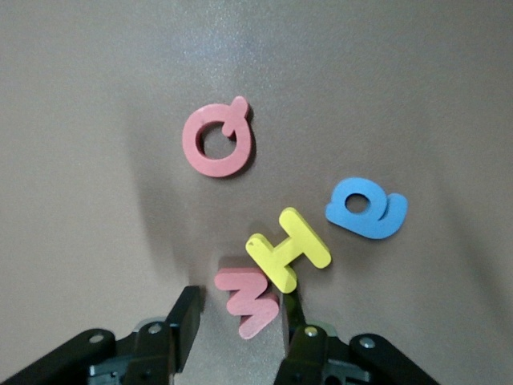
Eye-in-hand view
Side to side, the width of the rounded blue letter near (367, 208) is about 3.4 centimeters.
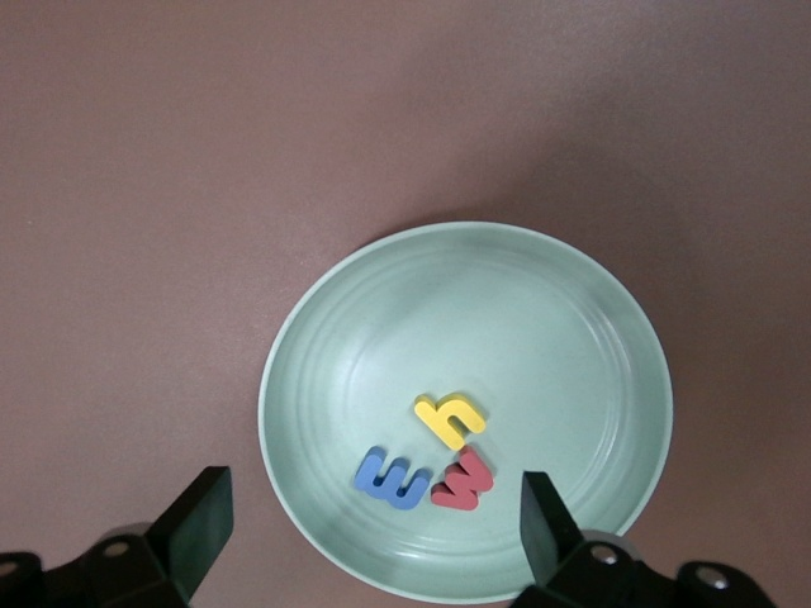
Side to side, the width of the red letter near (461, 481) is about 3.3 centimeters.
